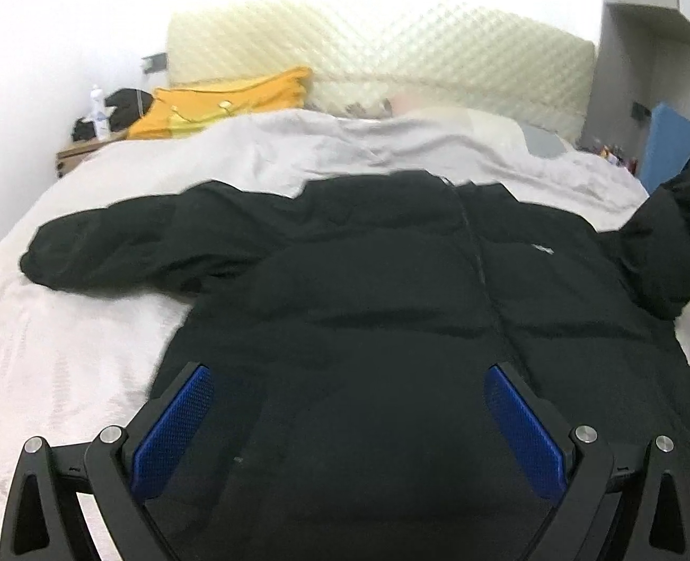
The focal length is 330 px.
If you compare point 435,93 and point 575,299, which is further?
point 435,93

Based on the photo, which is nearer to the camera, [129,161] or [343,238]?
[343,238]

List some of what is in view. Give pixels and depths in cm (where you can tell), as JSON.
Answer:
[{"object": "large black puffer jacket", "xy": [408, 315], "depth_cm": 28.5}, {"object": "yellow pillow", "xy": [228, 99], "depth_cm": 93.7}, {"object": "quilted cream headboard", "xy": [408, 57], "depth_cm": 96.2}, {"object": "grey quilt", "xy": [355, 146], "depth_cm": 64.6}, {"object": "bed", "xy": [38, 368]}, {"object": "nightstand", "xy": [84, 154]}]

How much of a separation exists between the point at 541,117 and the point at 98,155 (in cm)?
157.5

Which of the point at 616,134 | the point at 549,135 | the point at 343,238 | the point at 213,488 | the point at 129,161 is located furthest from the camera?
the point at 616,134

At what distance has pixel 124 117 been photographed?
1005 mm

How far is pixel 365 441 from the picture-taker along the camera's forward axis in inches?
7.52

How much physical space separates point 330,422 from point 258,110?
3.190 feet

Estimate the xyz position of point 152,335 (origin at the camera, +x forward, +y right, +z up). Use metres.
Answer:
(0.279, -0.189, -0.055)

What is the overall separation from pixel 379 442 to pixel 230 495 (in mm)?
99

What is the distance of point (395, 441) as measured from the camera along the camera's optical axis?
0.190m

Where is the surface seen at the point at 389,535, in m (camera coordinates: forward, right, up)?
(0.140, 0.024, -0.142)

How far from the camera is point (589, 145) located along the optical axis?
1075 mm

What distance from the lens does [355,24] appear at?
2.966 ft

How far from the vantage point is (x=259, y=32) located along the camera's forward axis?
91.8 cm

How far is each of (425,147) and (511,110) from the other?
686mm

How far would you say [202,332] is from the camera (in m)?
0.262

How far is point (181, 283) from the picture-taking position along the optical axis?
31.5cm
